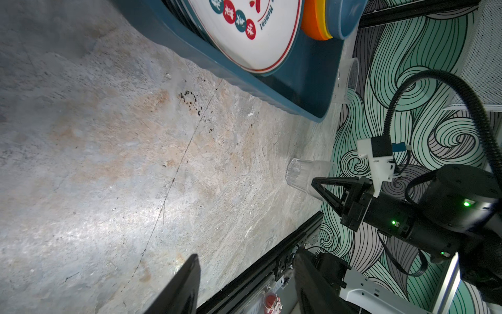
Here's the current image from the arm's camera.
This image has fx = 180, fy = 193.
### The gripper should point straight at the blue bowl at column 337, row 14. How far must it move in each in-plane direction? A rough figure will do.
5 in right, 6 in up.

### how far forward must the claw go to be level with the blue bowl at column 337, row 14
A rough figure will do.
9 in.

